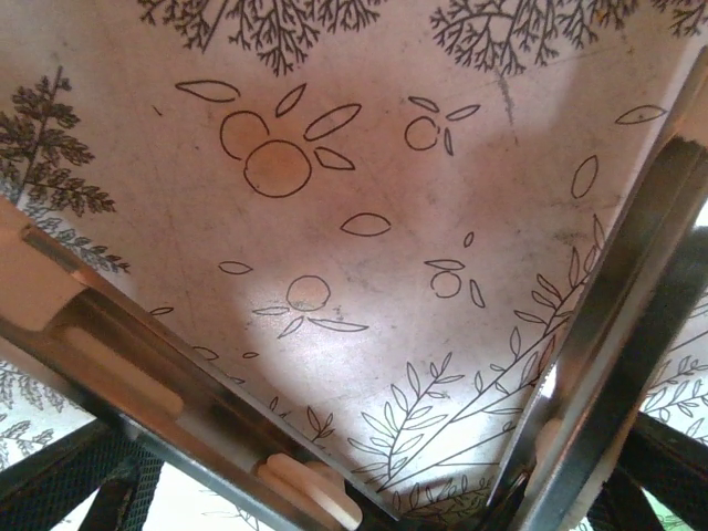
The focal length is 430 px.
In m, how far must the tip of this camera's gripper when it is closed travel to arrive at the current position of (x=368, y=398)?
0.004

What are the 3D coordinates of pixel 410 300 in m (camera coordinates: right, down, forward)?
(0.011, 0.006, 0.084)

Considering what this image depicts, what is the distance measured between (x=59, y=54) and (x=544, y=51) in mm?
73

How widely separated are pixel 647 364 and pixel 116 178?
3.61 inches

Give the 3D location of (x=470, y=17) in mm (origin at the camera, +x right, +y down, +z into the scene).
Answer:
(17, -37, 62)

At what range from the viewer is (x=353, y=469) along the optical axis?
105 mm

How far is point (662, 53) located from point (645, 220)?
0.025 m

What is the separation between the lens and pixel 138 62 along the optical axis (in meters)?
0.064

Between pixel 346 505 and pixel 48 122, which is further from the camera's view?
pixel 346 505

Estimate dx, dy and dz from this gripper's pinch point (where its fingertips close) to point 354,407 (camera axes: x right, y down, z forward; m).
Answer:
(-0.002, -0.001, 0.000)

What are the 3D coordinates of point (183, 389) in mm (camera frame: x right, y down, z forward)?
(-32, 22, 79)

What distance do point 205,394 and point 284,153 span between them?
0.048 meters

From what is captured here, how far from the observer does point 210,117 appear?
0.068 meters

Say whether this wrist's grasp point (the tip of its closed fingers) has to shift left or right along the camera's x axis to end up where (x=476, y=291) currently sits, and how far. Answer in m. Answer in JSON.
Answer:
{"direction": "right", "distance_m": 0.021}

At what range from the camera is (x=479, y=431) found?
10.0cm

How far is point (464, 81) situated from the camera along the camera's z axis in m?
0.066

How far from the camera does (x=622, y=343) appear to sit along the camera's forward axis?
68 millimetres

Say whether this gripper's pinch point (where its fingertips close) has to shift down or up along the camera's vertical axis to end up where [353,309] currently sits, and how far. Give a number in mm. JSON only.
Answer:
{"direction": "up", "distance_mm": 24}

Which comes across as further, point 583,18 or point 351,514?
point 351,514

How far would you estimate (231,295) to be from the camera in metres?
0.082

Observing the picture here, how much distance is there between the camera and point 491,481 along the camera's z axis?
0.357 ft

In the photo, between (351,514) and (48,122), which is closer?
(48,122)

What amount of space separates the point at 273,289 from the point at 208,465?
0.111 feet

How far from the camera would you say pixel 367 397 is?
0.311 ft
